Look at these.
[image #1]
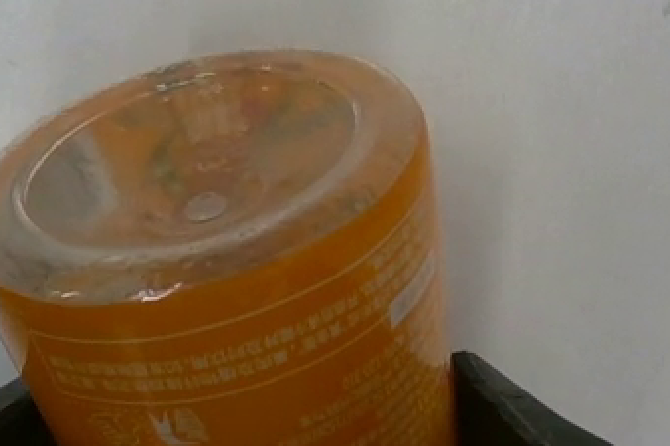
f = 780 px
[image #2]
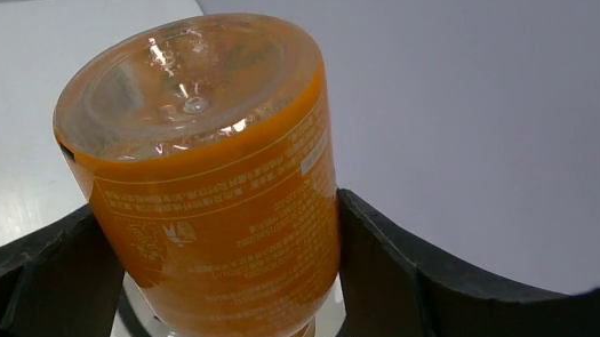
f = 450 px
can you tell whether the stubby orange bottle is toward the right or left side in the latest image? Left.
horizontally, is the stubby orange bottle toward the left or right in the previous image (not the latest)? Left.
